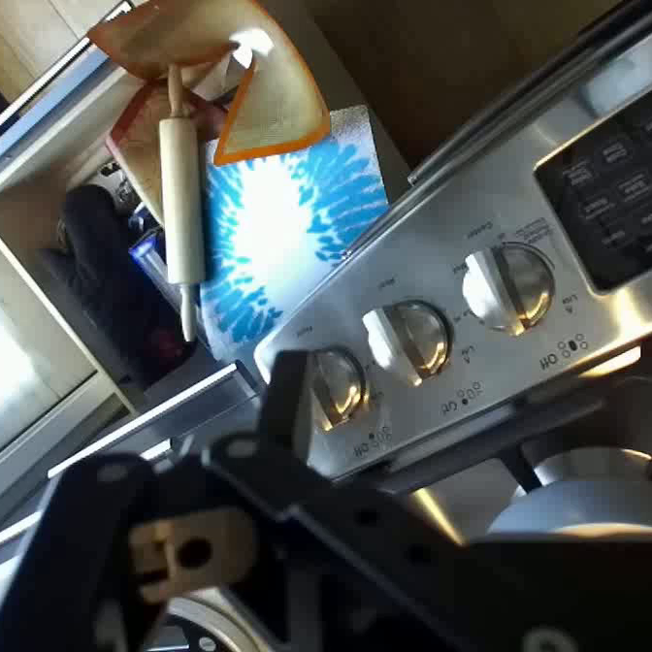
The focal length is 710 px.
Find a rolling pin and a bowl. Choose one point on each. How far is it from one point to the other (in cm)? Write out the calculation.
Rolling pin: pixel (183, 200), depth ≈ 119.0 cm
Bowl: pixel (613, 515), depth ≈ 36.8 cm
Offset across the image ≈ 51.8 cm
Depth offset = 119.0 − 36.8 = 82.2 cm
Straight-line distance = √(offset across the image² + depth offset²) = √(51.8² + 82.2²) = 97.2 cm
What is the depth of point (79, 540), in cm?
9.4
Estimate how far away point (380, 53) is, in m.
1.27
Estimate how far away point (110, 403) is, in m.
1.38
